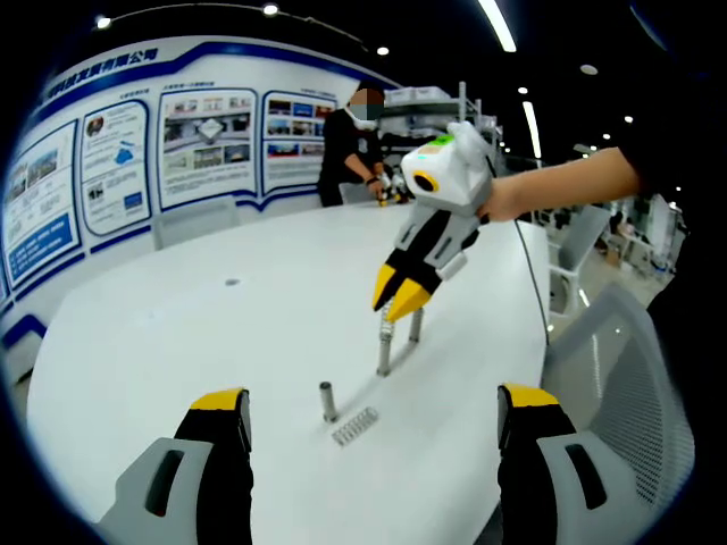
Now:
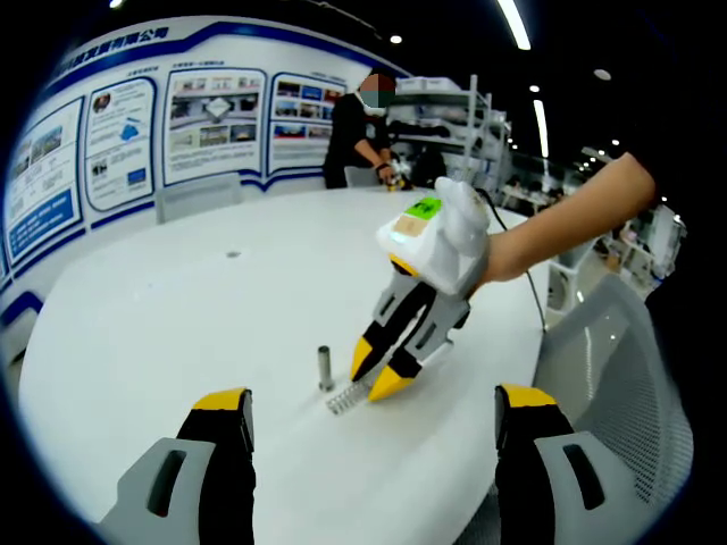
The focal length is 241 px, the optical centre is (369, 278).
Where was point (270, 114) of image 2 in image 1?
[263, 133]
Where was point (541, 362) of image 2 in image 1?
[547, 371]
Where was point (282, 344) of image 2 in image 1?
[285, 372]
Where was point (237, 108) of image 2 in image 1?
[230, 128]
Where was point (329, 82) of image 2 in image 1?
[320, 98]
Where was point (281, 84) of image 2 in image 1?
[271, 103]
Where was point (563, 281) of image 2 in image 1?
[565, 283]
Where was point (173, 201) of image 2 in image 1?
[170, 225]
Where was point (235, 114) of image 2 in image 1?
[228, 134]
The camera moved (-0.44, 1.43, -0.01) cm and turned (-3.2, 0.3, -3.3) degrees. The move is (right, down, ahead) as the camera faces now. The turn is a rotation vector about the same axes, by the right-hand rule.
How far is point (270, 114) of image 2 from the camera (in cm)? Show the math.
Match in image 1: (263, 133)
Lens distortion: too large to triangulate
Depth by eye ~ 175.0 cm
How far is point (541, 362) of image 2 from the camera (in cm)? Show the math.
Match in image 1: (547, 371)
Lens distortion: too large to triangulate
Depth by eye ~ 28.6 cm
